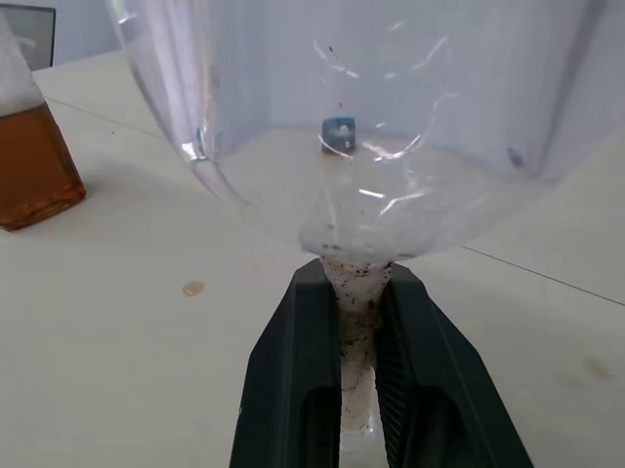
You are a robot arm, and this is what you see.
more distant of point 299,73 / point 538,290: point 538,290
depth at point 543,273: 191 mm
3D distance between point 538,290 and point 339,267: 154 mm
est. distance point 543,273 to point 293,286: 167 mm
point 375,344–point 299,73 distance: 59 mm
